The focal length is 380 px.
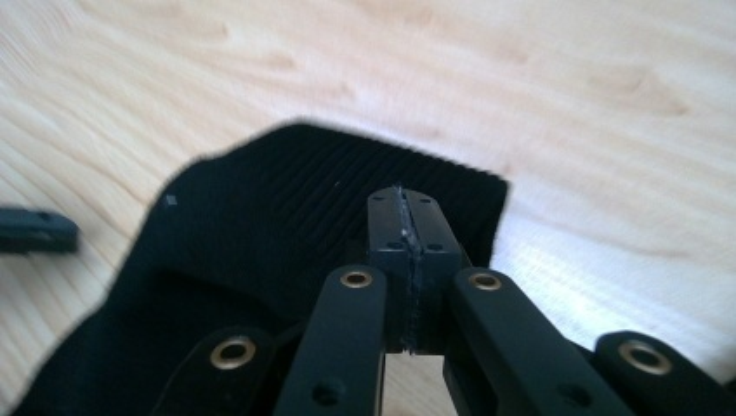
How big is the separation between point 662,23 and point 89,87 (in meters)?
0.288

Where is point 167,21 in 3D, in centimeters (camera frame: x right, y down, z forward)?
(-11.6, -10.8, 21.7)

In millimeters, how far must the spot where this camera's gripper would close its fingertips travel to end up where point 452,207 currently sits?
27

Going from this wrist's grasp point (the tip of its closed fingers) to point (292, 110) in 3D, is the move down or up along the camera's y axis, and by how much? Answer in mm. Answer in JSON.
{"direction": "up", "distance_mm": 52}

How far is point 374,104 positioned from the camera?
172 mm

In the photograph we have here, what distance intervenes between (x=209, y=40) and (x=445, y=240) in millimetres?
190

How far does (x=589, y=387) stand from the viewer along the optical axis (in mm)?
48

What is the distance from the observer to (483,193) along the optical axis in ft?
0.436

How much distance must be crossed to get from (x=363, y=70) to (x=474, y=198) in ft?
0.298

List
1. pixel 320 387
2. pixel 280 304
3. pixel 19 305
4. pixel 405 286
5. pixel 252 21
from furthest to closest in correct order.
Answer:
pixel 252 21, pixel 19 305, pixel 280 304, pixel 405 286, pixel 320 387

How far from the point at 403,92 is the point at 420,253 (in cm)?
11.4

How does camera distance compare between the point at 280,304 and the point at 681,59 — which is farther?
the point at 681,59

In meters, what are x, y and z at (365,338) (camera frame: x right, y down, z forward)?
(0.000, 0.020, 0.057)

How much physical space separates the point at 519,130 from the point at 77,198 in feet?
0.647

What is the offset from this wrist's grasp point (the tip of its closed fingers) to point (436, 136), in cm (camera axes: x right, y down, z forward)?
(2.1, -3.7, 4.9)

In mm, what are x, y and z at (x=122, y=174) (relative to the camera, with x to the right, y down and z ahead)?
(-112, -15, 172)

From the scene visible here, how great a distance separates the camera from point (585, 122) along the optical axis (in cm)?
15.6

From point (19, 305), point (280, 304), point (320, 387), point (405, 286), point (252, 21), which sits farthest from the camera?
point (252, 21)

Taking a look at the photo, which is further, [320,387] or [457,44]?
[457,44]

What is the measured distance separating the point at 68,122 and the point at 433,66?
0.185 metres

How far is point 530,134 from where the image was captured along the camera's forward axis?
6.16 inches

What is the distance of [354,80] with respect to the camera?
18.1 cm

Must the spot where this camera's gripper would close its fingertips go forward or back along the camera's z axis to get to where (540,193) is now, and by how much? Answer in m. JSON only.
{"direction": "forward", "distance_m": 0.032}

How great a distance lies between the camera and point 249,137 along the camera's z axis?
17.3 centimetres

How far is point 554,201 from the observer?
14.2 centimetres

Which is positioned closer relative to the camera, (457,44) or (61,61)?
(457,44)

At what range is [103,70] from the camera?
20.5 centimetres
